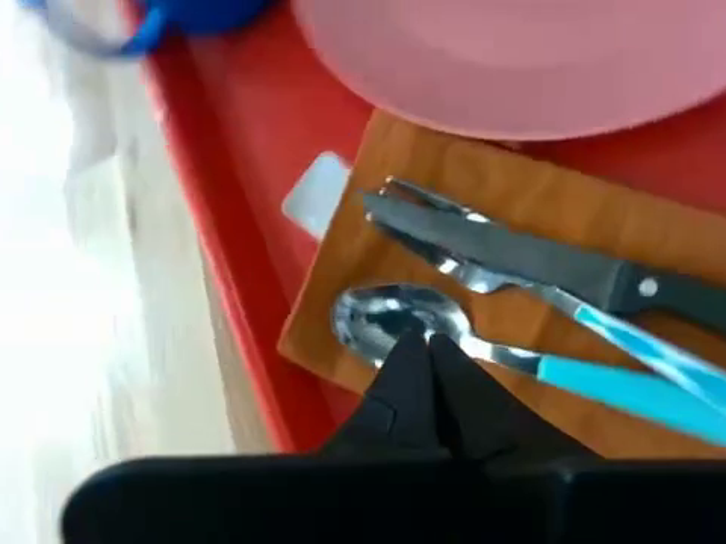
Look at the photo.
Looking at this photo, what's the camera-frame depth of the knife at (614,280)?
16.1 cm

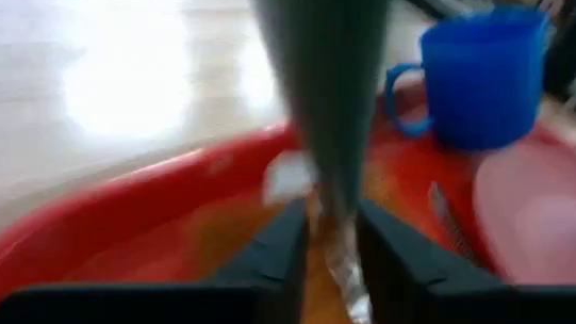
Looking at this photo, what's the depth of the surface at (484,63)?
24.2 cm

